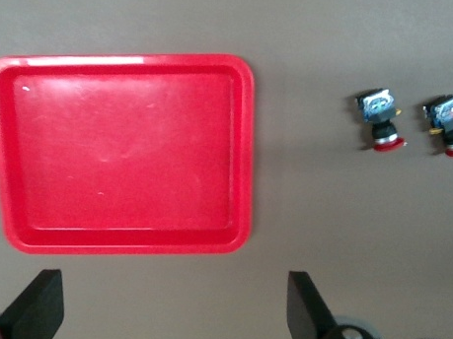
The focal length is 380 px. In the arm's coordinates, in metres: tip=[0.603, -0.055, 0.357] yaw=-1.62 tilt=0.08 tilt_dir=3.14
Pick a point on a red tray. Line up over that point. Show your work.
Red tray: at (124, 151)
Spot straight below the gripper: (191, 151)
Offset right in the picture ≈ -0.089 m
Offset up in the picture ≈ 0.002 m
Picture right, in the arm's axes = (cos(yaw), sin(yaw)) = (cos(-1.62), sin(-1.62)) = (-0.049, -0.999)
Picture up, in the arm's axes = (-sin(yaw), cos(yaw)) = (0.999, -0.049)
Move = offset right × picture right + offset up × picture up = -0.089 × (-0.049, -0.999) + 0.002 × (0.999, -0.049) = (0.006, 0.089) m
Target = tip + move = (0.603, -0.055) + (0.006, 0.089) = (0.609, 0.034) m
Length of the move = √(0.006² + 0.089²) = 0.089 m
Already lined up (within 0.02 m)? 0.089 ≥ 0.02, so no
